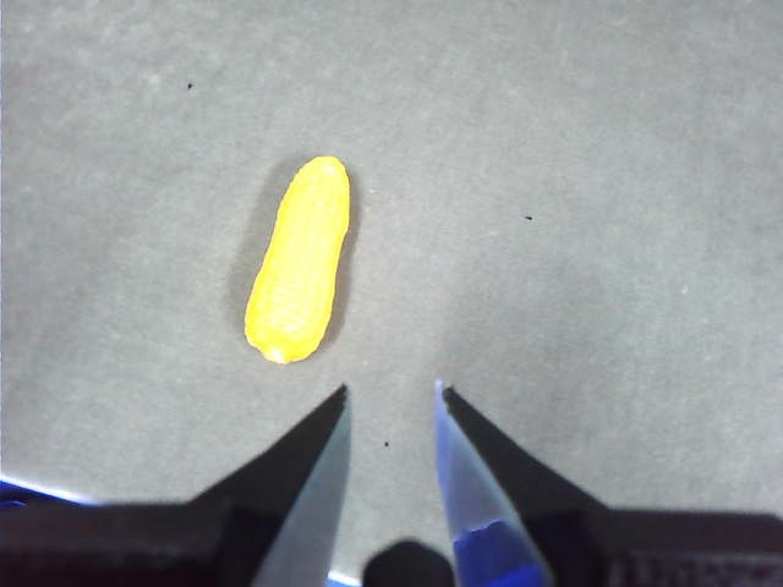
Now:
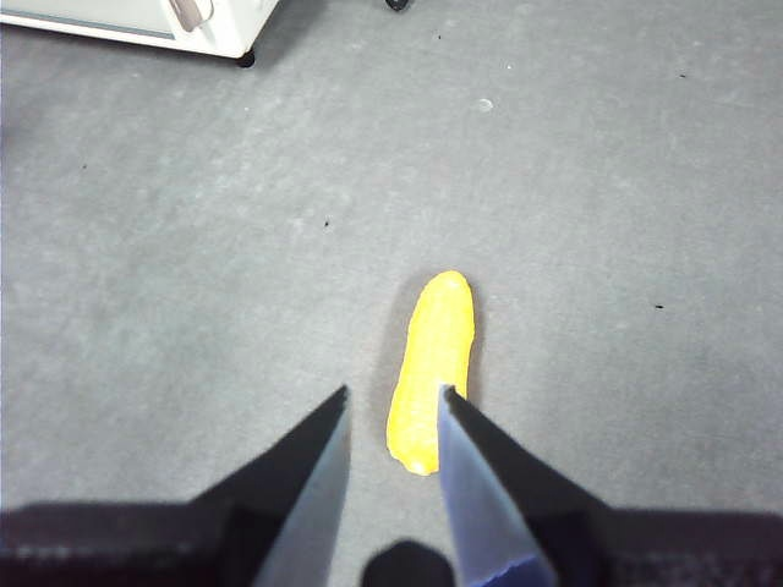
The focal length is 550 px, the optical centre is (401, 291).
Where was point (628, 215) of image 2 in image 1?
[512, 125]
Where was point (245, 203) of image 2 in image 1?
[88, 47]
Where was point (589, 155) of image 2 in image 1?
[482, 57]
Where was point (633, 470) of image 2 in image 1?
[486, 367]
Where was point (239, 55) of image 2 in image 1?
out of view
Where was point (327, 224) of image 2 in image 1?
[190, 86]
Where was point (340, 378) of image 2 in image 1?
[195, 262]
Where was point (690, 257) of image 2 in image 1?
[563, 173]
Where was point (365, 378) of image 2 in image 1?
[225, 262]
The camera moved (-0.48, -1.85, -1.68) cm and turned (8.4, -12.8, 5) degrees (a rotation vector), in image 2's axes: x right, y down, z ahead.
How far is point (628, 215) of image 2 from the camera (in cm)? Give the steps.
In image 1: (512, 125)
Lens distortion: small
With the camera's turn undone = (512, 125) rotated by (-8.4, 12.8, -5) degrees = (629, 187)
Disparity in y = 187 − 215 = -28 px
Pixels from centre = 187 − 291 = -104 px
Depth = (focal length × move down − pixels from centre × move ahead) ÷ disparity = (550 × (-1.85) − (-104) × (-1.68)) ÷ (-28) = (-1017.5 − 174.72) ÷ (-28) = -1192.22 ÷ (-28) = 42.6 cm
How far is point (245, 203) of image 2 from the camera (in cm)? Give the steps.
In image 1: (88, 47)
Lens distortion: small
With the camera's turn undone = (88, 47) rotated by (-8.4, 12.8, -5) degrees = (231, 175)
Disparity in y = 175 − 203 = -28 px
Pixels from centre = 175 − 291 = -116 px
Depth = (focal length × move down − pixels from centre × move ahead) ÷ disparity = (550 × (-1.85) − (-116) × (-1.68)) ÷ (-28) = (-1017.5 − 194.88) ÷ (-28) = -1212.38 ÷ (-28) = 43.3 cm
